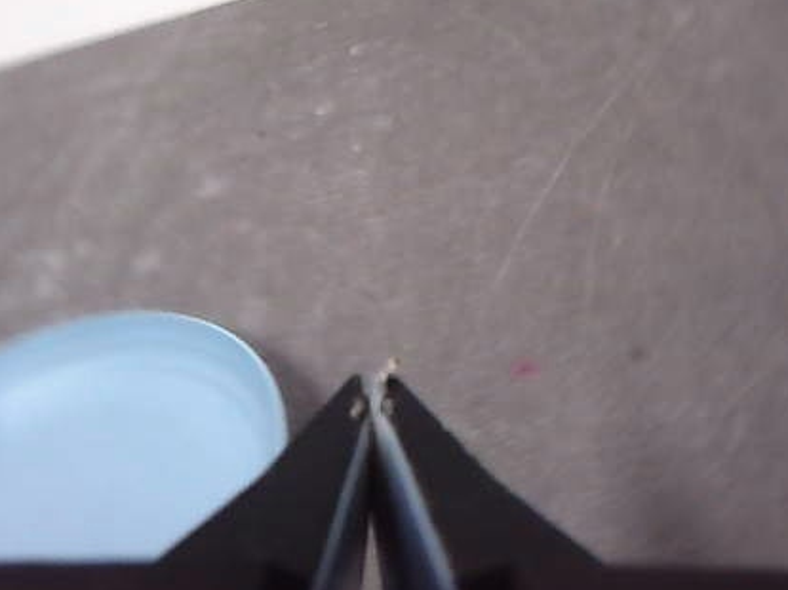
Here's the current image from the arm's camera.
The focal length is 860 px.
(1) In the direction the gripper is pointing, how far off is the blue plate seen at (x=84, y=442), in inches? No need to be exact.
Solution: 6in.
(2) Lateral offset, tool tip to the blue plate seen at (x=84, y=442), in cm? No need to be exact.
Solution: Left by 11cm.
